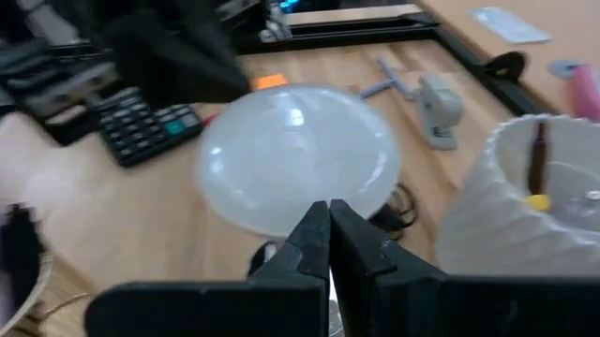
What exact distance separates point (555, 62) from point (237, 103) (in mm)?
601

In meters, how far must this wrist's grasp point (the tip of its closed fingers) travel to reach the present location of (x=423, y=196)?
0.24

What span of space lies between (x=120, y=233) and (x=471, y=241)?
0.31 meters

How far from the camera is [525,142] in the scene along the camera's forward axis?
209 millimetres

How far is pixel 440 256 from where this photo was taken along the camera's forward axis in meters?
0.26

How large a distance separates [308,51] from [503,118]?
12.87 inches

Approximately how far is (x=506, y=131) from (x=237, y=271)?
0.23m

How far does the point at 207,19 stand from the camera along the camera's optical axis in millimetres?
174

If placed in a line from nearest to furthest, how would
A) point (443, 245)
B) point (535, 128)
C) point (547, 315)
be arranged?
point (547, 315) → point (535, 128) → point (443, 245)

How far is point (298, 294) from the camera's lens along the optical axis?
34mm

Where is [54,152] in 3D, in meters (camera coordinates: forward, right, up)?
(0.373, -0.302, 0.018)

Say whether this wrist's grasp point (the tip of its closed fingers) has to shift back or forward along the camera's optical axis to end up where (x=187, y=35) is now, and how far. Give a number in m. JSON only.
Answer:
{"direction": "forward", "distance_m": 0.059}

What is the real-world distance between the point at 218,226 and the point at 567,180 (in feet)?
0.93

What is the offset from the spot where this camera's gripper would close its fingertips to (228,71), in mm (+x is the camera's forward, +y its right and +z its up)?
(55, -49, 70)

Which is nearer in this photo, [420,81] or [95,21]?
[95,21]

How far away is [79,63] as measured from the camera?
172 mm

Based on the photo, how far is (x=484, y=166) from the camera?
0.20 meters

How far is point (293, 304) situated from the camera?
0.03 m

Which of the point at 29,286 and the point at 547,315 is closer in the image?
the point at 547,315

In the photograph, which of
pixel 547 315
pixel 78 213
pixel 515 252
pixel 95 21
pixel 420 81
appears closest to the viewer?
pixel 547 315

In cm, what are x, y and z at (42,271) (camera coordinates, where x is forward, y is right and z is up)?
(17.0, -14.5, -5.9)

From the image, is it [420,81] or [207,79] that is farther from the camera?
[420,81]

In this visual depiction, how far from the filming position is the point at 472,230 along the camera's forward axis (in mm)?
215

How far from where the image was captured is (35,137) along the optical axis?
0.39 metres

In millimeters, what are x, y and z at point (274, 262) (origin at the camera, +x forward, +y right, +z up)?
(64, -5, -20)

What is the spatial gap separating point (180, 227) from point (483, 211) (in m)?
0.26

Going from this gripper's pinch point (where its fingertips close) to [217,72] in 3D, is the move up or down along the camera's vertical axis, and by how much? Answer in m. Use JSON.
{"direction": "up", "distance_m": 0.070}
